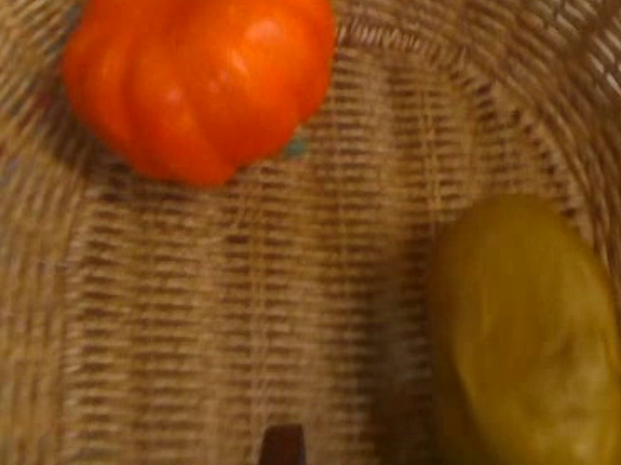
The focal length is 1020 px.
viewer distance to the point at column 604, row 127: 0.34m
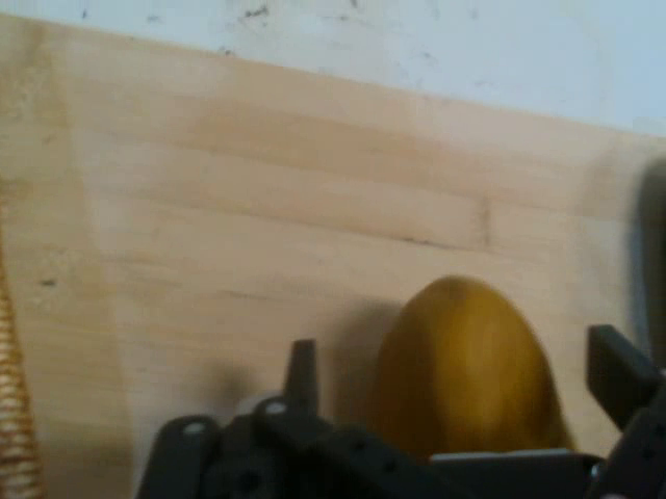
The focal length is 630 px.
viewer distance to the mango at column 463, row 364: 0.17m
